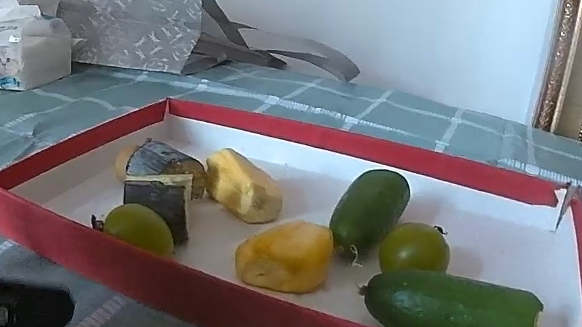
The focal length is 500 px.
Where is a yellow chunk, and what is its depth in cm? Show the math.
Location: (285, 257)
Edges: (236, 250), (332, 262)
Apparent size = sqrt((332 - 236)^2 + (262 - 250)^2) = 97 px
Real size ≈ 4.5 cm
Depth = focal length * real size / apparent size = 500 * 4.5 / 97 = 23.2 cm
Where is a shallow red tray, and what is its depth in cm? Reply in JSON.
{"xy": [46, 219], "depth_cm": 21.5}
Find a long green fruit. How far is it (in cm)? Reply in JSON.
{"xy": [454, 315], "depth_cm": 19.8}
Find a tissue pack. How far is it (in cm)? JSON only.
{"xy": [12, 54], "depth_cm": 45.9}
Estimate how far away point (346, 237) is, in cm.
26.0
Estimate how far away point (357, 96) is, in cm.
58.8
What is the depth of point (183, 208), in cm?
24.4
